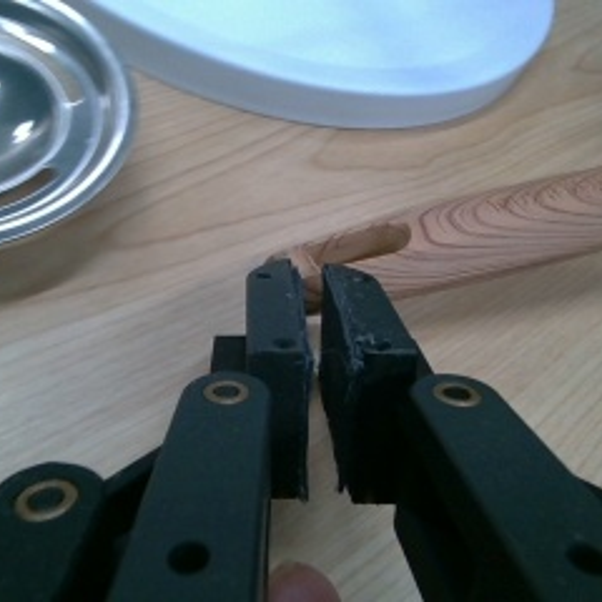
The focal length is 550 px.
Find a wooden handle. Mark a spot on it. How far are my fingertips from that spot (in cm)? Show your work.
Where the fingertips would meet: at (300, 337), depth ≈ 11.4 cm
Wooden handle: at (462, 242), depth ≈ 10.9 cm
Forward = object depth − fingertip depth = 10.9 − 11.4 = -0.5 cm
Right of the fingertips ≈ 3.2 cm
Down from the fingertips ≈ -1.9 cm
Total distance = √(forward² + right² + down²) = √((-0.5)² + 3.2² + (-1.9)²) = 3.8 cm
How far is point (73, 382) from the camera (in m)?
0.098
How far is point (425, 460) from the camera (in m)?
0.065
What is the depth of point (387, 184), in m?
0.143
